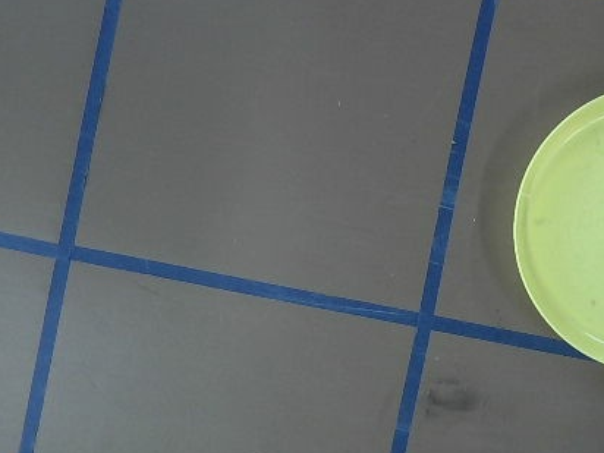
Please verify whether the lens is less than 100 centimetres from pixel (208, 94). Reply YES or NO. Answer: YES.
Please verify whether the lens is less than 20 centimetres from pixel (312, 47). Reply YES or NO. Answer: NO.
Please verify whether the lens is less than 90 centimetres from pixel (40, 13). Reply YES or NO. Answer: YES.
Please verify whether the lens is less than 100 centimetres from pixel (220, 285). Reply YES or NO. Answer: YES.
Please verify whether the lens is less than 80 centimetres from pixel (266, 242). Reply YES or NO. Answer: YES.
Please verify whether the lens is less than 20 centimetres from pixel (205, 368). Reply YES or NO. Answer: NO.
